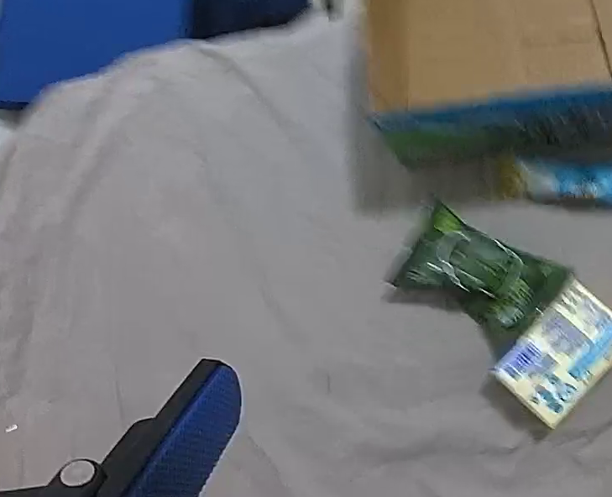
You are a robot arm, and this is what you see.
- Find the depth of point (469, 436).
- 33.7 cm, roughly.
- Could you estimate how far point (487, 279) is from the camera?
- It's about 33.7 cm away.
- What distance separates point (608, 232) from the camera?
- I'd estimate 33.2 cm.
